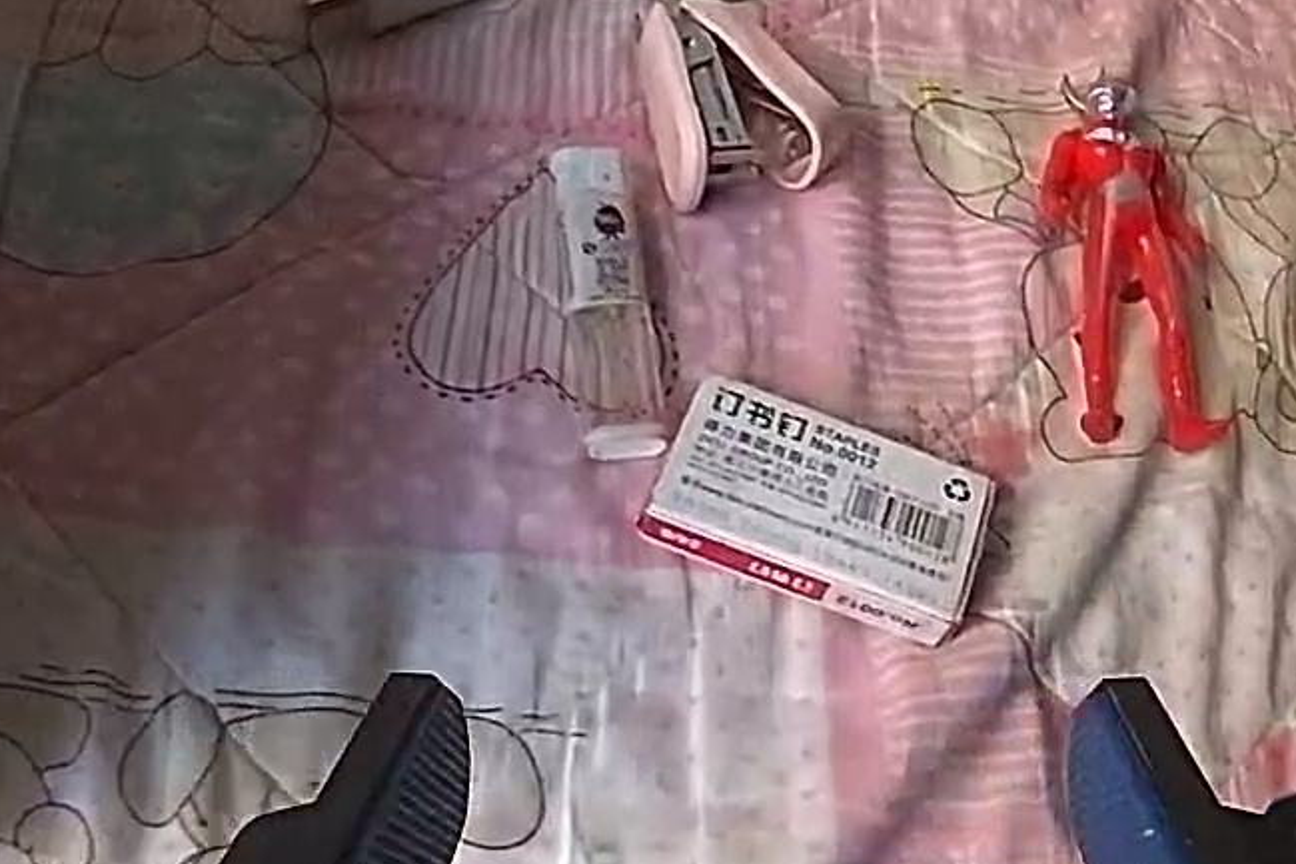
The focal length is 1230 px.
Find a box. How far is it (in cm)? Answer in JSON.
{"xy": [793, 499], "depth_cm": 25.7}
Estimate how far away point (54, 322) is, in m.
0.25
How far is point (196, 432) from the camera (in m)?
0.25
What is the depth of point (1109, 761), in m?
0.11
